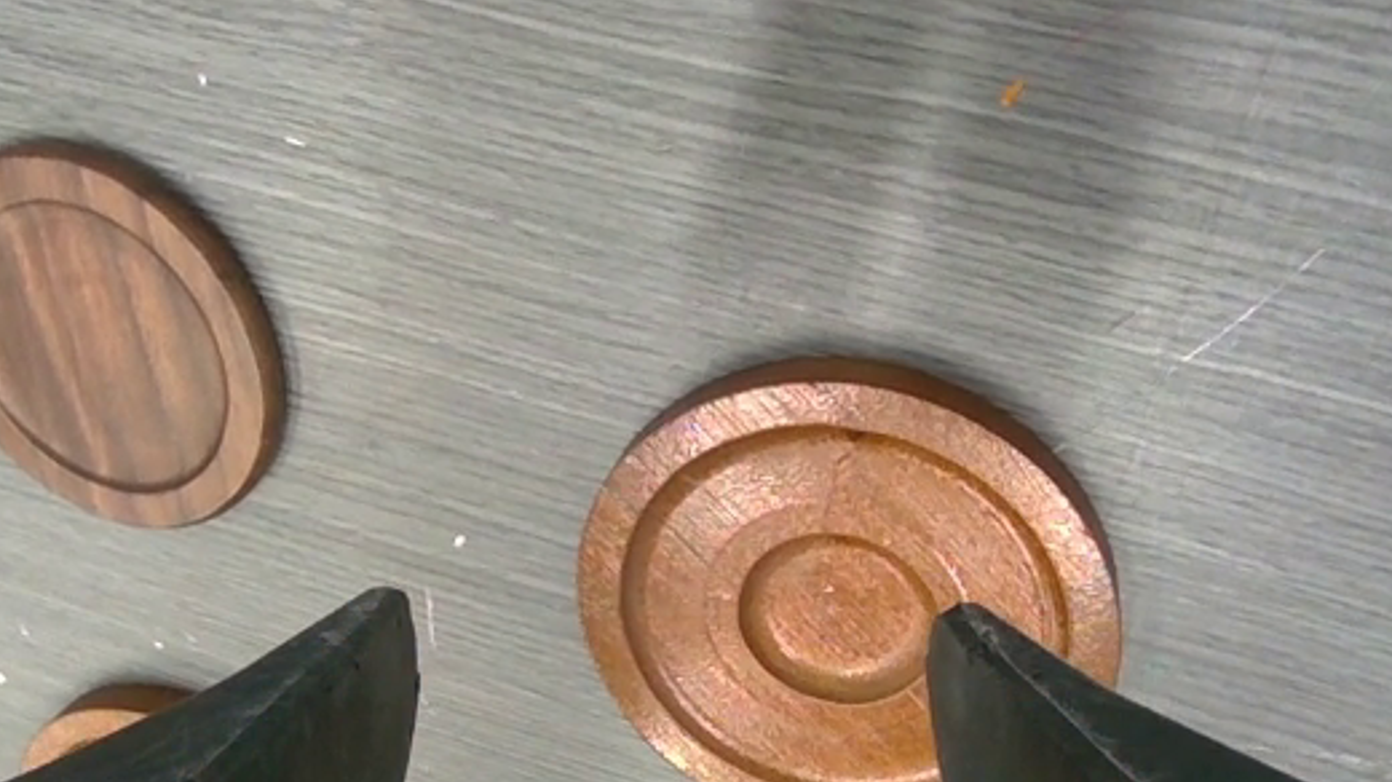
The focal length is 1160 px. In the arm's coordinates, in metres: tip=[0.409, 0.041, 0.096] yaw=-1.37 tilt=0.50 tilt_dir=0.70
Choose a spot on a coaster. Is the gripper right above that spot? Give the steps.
Coaster: at (836, 499)
Where the gripper would land: (776, 412)
Error right in the picture ≈ 0.012 m
Error up in the picture ≈ -0.018 m
Picture right, in the arm's axes = (cos(yaw), sin(yaw)) = (cos(-1.37), sin(-1.37)) = (0.199, -0.980)
Picture up, in the arm's axes = (-sin(yaw), cos(yaw)) = (0.980, 0.199)
Move = error right × picture right + error up × picture up = 0.012 × (0.199, -0.980) + (-0.018) × (0.980, 0.199) = (-0.015, -0.015) m
Goal = tip + move = (0.409, 0.041) + (-0.015, -0.015) = (0.394, 0.026) m
Distance to move = √((-0.015)² + (-0.015)²) = 0.021 m
Lined up (within 0.02 m)? 0.021 ≥ 0.02, so no
